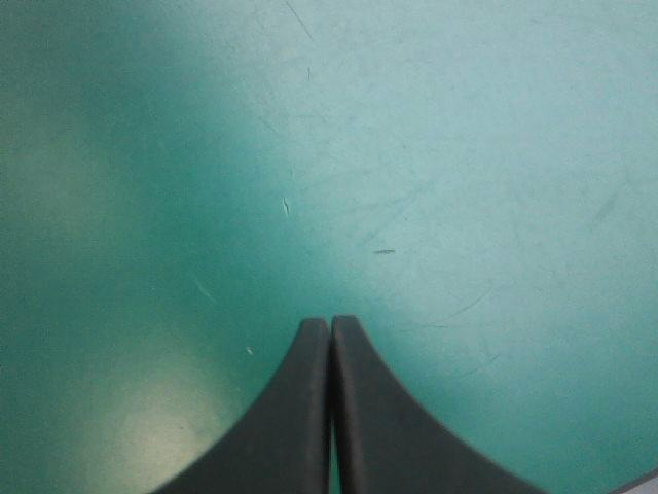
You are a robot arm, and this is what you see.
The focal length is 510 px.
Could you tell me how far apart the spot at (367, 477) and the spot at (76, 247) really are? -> roughly 226 mm
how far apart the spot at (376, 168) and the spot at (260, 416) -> That's roughly 178 mm.
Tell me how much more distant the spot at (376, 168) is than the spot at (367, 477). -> My estimate is 182 mm.
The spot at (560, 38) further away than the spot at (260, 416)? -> yes
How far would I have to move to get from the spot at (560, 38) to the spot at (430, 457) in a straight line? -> Around 239 mm, point to point.
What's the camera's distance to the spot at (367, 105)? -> I'd estimate 249 mm.
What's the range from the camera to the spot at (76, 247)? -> Approximately 248 mm.
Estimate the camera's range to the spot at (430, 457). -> Around 65 mm.
